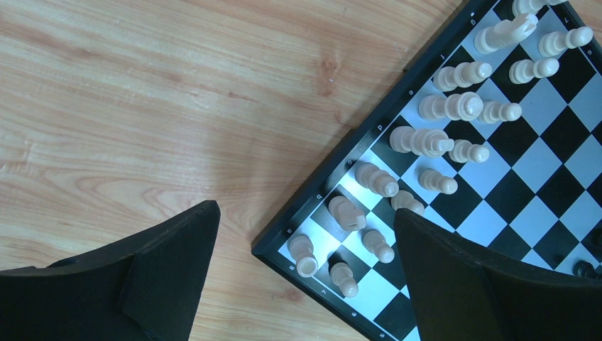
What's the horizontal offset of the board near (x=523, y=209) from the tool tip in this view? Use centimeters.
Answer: 17.0 cm to the right
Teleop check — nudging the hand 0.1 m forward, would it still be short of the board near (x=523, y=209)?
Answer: no
